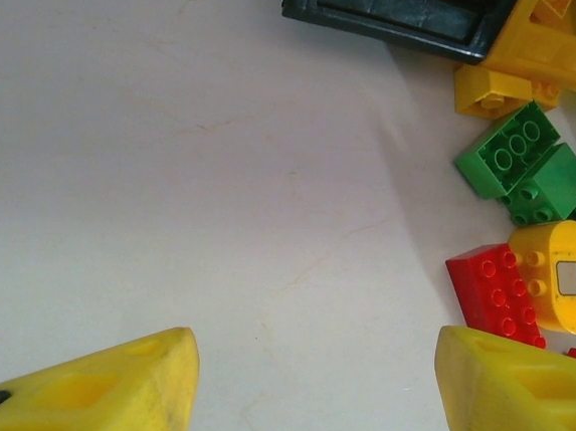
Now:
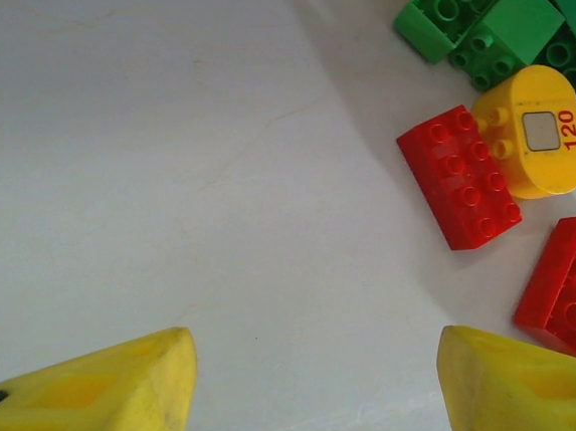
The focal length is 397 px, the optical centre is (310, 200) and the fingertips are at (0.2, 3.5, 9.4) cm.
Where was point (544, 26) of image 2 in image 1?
out of view
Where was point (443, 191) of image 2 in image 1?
[484, 317]
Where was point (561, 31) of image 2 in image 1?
out of view
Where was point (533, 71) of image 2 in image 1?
[568, 226]
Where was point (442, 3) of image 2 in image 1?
[500, 154]
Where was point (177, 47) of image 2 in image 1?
[277, 159]
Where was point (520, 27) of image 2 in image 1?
[560, 186]
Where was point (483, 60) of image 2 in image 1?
[524, 204]
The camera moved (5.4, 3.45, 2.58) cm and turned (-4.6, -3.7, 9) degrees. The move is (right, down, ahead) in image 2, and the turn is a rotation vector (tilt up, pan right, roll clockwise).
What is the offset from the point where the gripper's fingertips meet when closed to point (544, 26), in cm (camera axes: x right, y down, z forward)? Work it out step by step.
In image 1: out of view, so can't triangulate
Estimated depth ≈ 19.4 cm
Right of the camera ≈ 11.6 cm
Down from the camera ≈ -8.6 cm
From the fingertips = (right, down, depth) − fingertips = (11.6, -8.6, 19.4) − (0.2, 3.5, 9.4) = (11.4, -12.1, 10.0) cm
Would the fingertips close on that exact spot? no
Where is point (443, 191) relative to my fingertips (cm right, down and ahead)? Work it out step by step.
In image 1: (484, 317)
Lens distortion: small
Corrected for the turn = (484, 317) rotated by (4.6, 3.7, -9) degrees = (526, 256)
Parallax in x = 526 − 443 = 83 px
Pixels from centre = 526 − 310 = 216 px
Depth = (focal length × move right − pixels from centre × move ahead) / parallax = (397 × 5.4 − 216 × 2.58) / 83 = (2143.8 − 557.28) / 83 = 1586.52 / 83 = 19.1 cm
Right of the camera = (x − centre x) × depth / focal length = (443 − 310) × 19.1 / 397 = 6.4 cm
Down from the camera = (y − centre y) × depth / focal length = (191 − 200) × 19.1 / 397 = -0.4 cm
From the fingertips = (right, down, depth) − fingertips = (6.4, -0.4, 19.1) − (0.2, 3.5, 9.4) = (6.2, -3.9, 9.7) cm
Would the fingertips close on that exact spot? no
